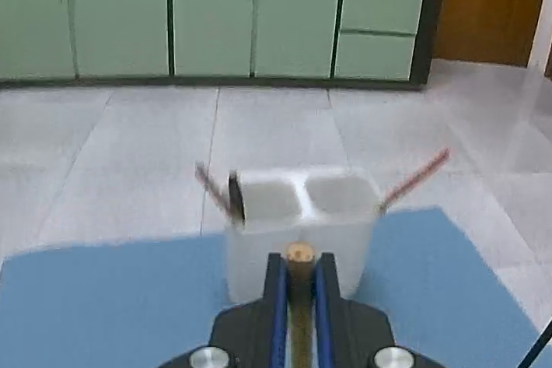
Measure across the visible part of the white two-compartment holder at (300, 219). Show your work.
True size ≈ 13.8 cm
Edge pixels: (224, 237), (372, 229)
Size in the image = √((372 - 224)² + (237 - 229)²) = 148 px
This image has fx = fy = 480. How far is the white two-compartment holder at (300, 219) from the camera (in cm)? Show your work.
Depth = focal length · true size / size in the image = 480 · 13.8 / 148 = 44.8 cm
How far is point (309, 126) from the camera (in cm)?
192.1
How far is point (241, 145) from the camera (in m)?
1.750
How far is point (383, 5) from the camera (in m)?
2.048
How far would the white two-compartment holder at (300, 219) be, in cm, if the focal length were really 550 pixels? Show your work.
Depth = focal length · true size / size in the image = 550 · 13.8 / 148 = 51.3 cm
